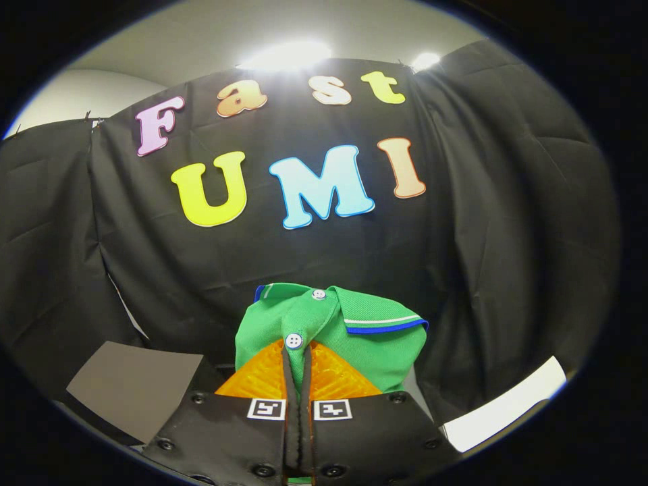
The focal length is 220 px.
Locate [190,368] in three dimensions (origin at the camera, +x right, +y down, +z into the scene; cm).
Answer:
(-25.9, 28.5, 30.9)

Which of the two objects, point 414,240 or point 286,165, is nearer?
point 286,165

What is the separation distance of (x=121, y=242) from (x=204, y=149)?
0.59m

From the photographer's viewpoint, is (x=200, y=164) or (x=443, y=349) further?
(x=443, y=349)

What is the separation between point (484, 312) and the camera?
728 mm

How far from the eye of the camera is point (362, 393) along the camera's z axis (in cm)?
7.3

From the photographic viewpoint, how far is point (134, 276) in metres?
0.71

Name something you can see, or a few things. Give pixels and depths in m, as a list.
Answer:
- black cloth wall (472, 236): 0.774 m
- collar (384, 322): 0.135 m
- green polo shirt (330, 337): 0.127 m

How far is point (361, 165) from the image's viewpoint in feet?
2.76

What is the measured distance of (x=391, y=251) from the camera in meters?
0.91

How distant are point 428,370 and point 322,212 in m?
1.18

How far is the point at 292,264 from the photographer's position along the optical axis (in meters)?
0.86

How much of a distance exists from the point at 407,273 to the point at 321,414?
982 millimetres

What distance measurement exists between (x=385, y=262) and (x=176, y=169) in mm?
1000

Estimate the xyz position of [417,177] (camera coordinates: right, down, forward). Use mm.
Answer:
(423, -335, 892)

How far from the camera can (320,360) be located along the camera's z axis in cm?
10.3

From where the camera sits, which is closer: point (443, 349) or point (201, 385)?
point (201, 385)

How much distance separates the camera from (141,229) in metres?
0.71
